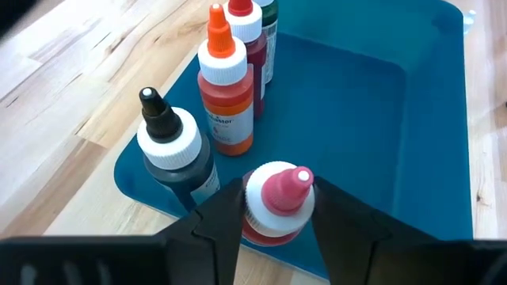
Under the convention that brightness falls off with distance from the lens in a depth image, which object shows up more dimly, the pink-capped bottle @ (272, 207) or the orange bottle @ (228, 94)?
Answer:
The orange bottle.
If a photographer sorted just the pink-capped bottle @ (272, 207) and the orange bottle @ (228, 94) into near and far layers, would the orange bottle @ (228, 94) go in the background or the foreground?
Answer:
The background.
